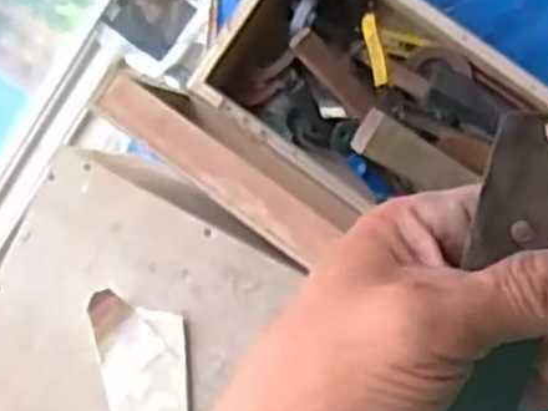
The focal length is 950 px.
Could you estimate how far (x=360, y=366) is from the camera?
0.259m

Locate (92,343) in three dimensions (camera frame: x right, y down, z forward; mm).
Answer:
(-197, 150, 1037)

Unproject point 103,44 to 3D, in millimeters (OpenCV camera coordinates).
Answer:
(-255, -242, 1441)

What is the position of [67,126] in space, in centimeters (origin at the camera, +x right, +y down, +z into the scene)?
(-31.1, -11.9, 144.9)

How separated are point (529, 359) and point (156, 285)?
2.561 ft

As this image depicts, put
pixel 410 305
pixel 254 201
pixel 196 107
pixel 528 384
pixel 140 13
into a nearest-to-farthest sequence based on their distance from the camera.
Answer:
pixel 410 305
pixel 528 384
pixel 254 201
pixel 196 107
pixel 140 13

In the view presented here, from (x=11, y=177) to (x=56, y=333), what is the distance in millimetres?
521

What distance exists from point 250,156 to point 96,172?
27.7 cm

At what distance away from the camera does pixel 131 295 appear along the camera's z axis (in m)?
1.044

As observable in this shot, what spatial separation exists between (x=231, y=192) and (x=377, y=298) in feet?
2.491

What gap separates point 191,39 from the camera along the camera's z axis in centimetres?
143.4

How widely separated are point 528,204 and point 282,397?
9.3 cm

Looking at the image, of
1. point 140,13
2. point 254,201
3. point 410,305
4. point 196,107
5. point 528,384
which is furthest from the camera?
point 140,13

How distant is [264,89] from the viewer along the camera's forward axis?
138.0cm

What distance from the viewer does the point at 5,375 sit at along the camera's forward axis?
1.065m

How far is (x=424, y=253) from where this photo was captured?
0.946 ft

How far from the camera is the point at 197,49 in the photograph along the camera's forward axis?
1.434m

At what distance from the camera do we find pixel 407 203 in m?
0.300

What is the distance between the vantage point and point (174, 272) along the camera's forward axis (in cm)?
104.6

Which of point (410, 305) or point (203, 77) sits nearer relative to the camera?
point (410, 305)

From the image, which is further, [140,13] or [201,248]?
[140,13]

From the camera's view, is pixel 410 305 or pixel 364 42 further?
pixel 364 42

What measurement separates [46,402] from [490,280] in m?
0.869
